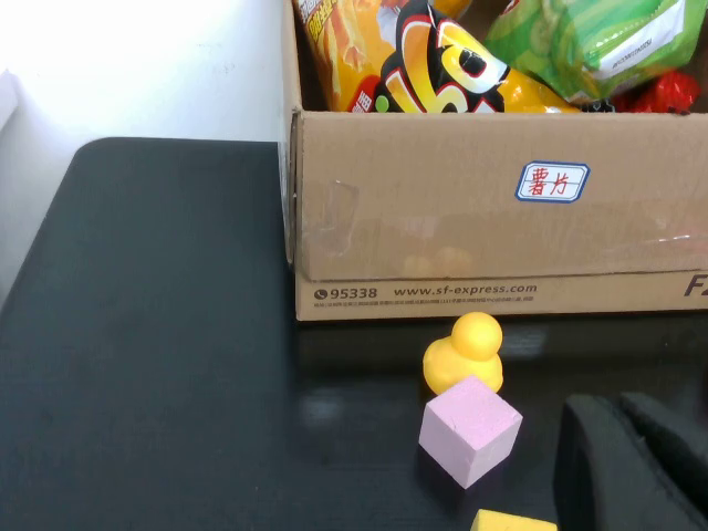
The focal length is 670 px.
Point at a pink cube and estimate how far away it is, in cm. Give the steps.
Pixel: (470, 426)
Edge pixels: (437, 397), (501, 460)
Size in the image = √((501 − 437)² + (460 − 397)²) = 90 px
Actual size ≈ 4.8 cm
Distance = focal length × actual size ÷ size in the image = 670 × 4.8 ÷ 90 = 35.7 cm
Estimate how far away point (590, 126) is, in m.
0.36
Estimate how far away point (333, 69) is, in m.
0.43
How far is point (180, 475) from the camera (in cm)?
34.8
